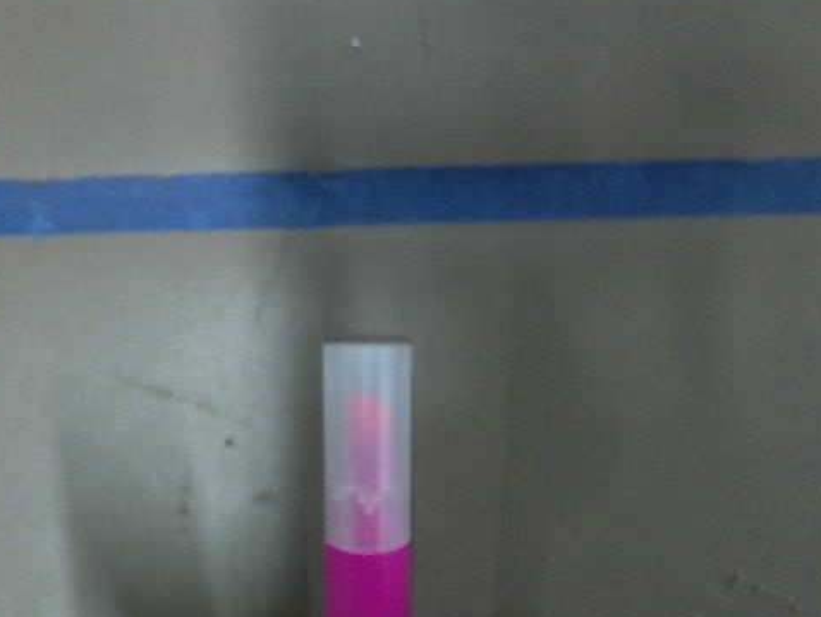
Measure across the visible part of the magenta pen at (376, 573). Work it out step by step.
True size ~ 1.5 cm
Endpoints: (325, 573), (411, 573)
Apparent size = 411 - 325 = 86 px
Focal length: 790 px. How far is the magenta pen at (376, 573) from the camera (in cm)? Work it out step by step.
Depth = focal length * true size / apparent size = 790 * 1.5 / 86 = 13.8 cm
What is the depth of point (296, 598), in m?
0.15
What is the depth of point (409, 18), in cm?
14.1
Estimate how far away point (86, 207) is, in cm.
14.3
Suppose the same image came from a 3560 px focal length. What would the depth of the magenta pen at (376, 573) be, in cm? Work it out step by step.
Depth = focal length * true size / apparent size = 3560 * 1.5 / 86 = 62.1 cm
